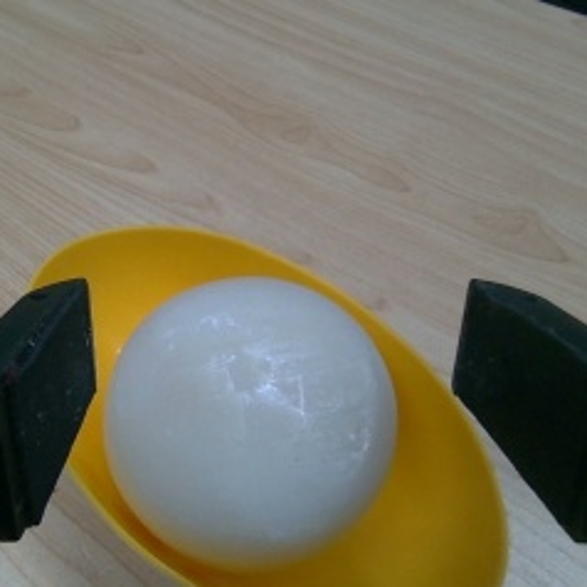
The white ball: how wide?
A gripper closing on the white ball needs an opening of about 6 cm.
